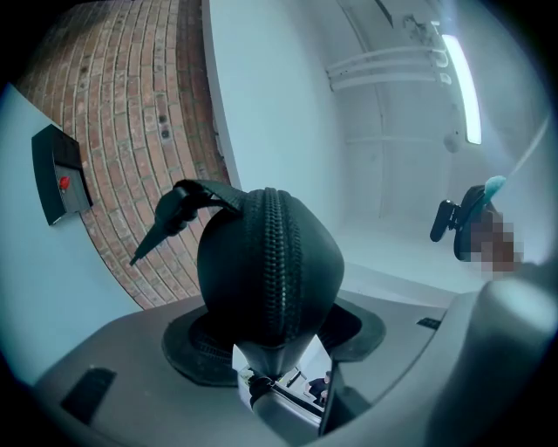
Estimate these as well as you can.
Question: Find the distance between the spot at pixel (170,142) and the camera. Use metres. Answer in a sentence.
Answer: The scene depth at the spot at pixel (170,142) is 0.407 m.

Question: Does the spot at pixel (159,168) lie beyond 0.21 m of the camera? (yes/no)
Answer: Yes.

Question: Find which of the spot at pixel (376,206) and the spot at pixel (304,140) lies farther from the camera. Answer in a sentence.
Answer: Of the spot at pixel (376,206) and the spot at pixel (304,140), the one with the larger depth is the spot at pixel (376,206).

